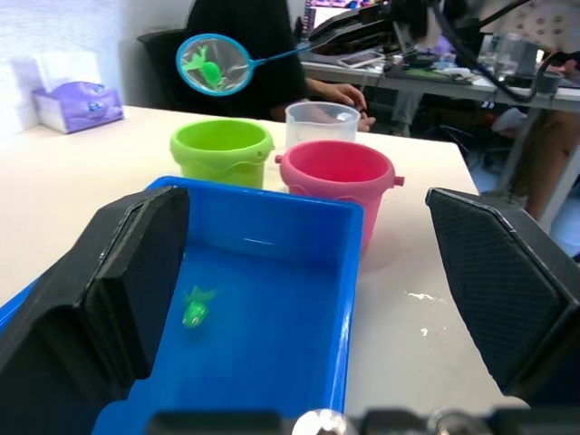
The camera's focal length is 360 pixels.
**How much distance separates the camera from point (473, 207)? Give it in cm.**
7.6 cm.

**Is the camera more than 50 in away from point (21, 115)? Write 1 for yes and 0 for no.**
0

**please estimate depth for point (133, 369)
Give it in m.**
Point (133, 369) sits about 0.067 m away.

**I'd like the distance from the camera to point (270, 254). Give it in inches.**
The depth is 13.0 in.

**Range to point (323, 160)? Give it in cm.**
Its depth is about 39.7 cm.

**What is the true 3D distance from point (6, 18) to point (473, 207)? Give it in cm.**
I'd say 83.2 cm.

